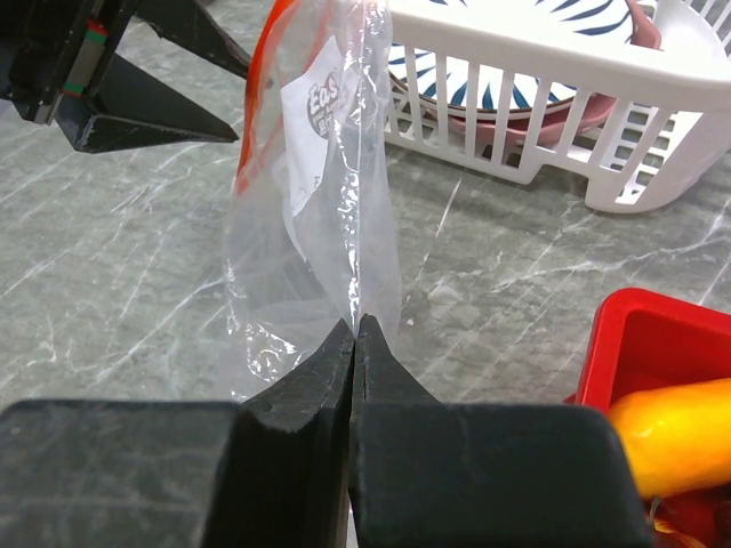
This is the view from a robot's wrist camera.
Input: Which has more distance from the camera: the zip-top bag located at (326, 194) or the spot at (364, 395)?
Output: The zip-top bag located at (326, 194).
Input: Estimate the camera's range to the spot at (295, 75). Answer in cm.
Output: 16.3 cm.
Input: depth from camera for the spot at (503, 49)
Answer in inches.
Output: 9.5 in.
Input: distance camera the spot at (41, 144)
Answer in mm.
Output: 468 mm.
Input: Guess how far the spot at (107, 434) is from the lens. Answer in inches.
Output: 1.3 in.
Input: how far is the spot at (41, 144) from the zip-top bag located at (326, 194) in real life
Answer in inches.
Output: 18.1 in.
